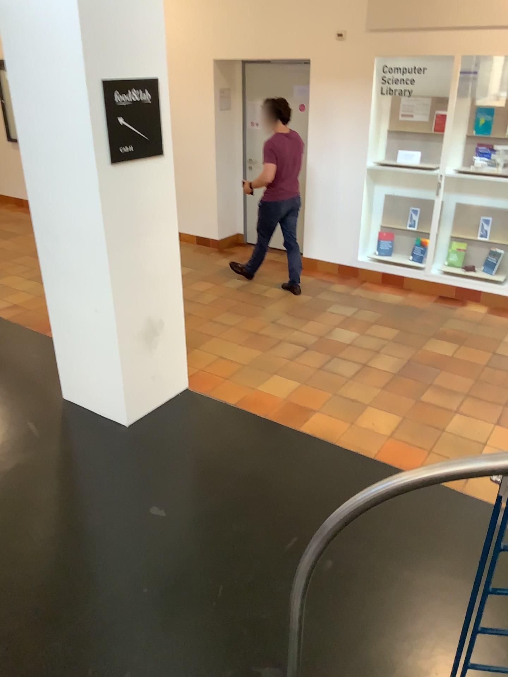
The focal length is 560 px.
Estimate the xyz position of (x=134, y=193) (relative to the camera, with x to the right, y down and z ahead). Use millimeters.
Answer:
(-652, -763, 3111)

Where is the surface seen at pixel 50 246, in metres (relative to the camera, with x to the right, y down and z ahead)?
(-1.21, -0.51, 3.35)

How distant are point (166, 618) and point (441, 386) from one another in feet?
8.15

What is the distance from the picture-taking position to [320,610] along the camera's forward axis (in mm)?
2326

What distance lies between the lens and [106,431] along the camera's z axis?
351 cm

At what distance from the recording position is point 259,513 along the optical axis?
2.88m

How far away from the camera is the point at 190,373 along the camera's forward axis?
4.17m

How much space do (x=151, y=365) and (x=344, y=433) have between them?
129 cm

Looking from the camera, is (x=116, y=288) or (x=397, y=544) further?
(x=116, y=288)

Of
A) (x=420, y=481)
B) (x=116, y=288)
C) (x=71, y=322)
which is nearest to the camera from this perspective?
(x=420, y=481)

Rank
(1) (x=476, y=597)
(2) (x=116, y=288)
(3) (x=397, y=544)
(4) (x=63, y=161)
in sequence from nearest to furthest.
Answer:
(1) (x=476, y=597)
(3) (x=397, y=544)
(4) (x=63, y=161)
(2) (x=116, y=288)

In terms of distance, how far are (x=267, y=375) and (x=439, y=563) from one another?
1.88m

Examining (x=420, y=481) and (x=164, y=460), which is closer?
(x=420, y=481)

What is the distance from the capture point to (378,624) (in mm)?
2283

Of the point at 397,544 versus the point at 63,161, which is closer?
the point at 397,544

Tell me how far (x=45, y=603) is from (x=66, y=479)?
2.61 ft

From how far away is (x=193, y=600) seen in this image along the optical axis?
2393 millimetres

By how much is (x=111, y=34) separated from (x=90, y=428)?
87.8 inches

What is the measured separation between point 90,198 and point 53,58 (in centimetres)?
69

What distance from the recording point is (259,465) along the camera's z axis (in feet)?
10.5

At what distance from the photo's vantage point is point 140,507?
9.50 ft

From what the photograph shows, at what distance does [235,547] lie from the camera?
8.75 ft

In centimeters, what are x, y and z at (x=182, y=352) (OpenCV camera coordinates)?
(-49, 14, 390)
